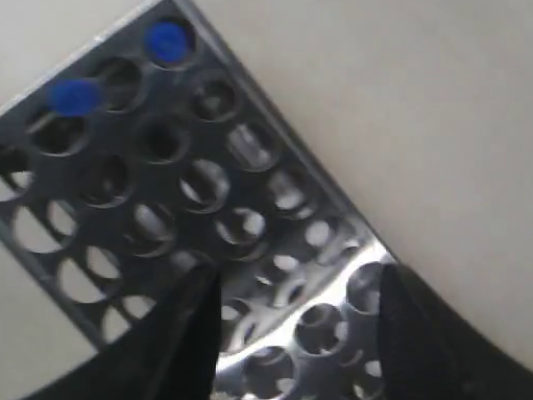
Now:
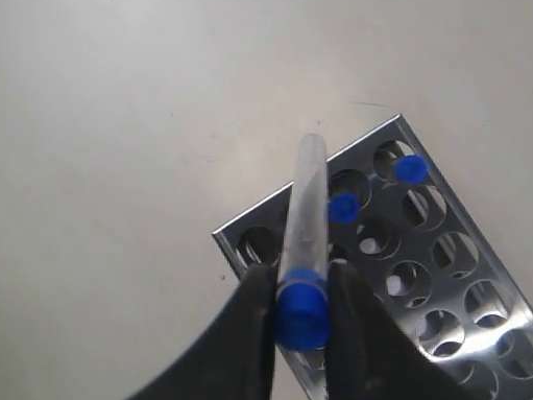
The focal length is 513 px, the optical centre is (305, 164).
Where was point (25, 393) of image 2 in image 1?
out of view
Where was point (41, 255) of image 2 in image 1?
out of view
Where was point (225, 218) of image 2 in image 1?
out of view
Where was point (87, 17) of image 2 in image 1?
out of view
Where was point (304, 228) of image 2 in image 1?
moved
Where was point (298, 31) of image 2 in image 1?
out of view
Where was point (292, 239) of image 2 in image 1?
moved
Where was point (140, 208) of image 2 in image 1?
out of view
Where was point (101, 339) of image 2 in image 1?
out of view
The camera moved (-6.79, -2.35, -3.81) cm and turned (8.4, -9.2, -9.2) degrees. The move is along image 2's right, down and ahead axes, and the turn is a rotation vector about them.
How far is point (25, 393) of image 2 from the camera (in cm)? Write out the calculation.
Same point in image 1: out of view, so can't triangulate
Depth by eye ≈ 32.0 cm
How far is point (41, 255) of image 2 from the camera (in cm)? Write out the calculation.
Same point in image 1: out of view, so can't triangulate
Depth by eye ≈ 33.0 cm
